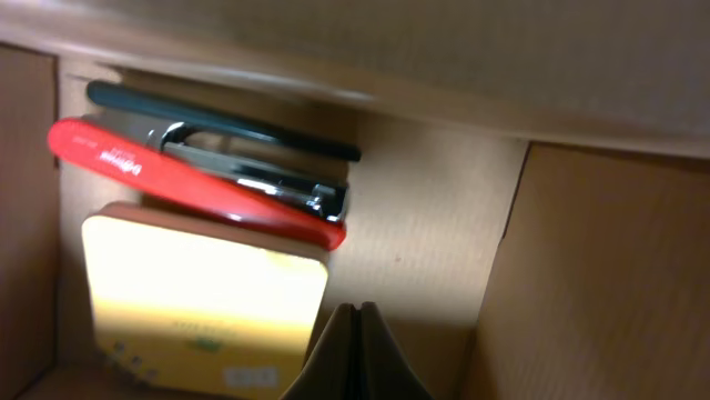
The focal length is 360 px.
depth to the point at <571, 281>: 11 cm
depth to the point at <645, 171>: 10 cm
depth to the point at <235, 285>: 12 cm
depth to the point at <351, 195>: 14 cm
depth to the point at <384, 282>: 15 cm
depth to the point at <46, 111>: 13 cm
